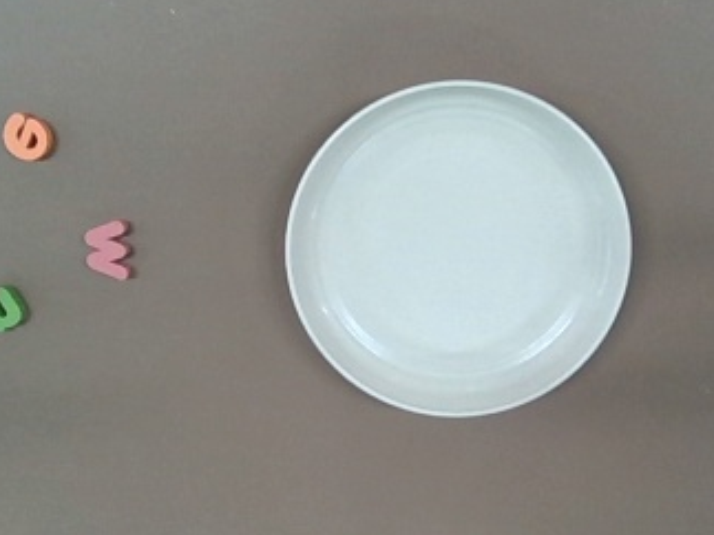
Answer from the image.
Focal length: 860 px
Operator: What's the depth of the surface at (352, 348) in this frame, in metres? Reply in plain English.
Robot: About 0.521m from the camera.
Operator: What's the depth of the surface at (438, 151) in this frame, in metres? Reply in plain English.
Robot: It's 0.496m away.
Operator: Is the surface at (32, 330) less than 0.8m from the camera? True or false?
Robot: True
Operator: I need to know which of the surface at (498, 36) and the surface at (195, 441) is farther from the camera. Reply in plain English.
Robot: The surface at (195, 441).
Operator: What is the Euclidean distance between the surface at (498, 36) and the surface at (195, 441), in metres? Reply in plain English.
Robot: They're about 0.315m apart.
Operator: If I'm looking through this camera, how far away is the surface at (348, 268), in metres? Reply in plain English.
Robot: Roughly 0.517m.
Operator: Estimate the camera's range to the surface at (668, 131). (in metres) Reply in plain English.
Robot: Its depth is about 0.486m.
